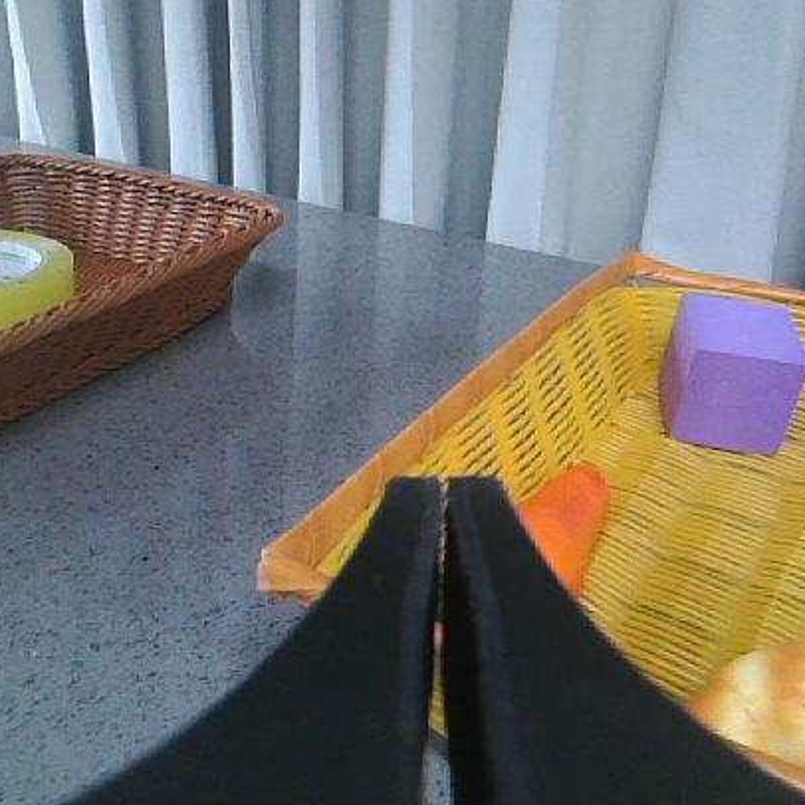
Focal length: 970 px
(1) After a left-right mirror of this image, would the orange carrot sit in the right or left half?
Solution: left
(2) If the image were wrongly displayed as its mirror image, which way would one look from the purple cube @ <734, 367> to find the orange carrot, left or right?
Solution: right
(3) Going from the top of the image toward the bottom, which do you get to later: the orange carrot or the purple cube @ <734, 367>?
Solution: the orange carrot
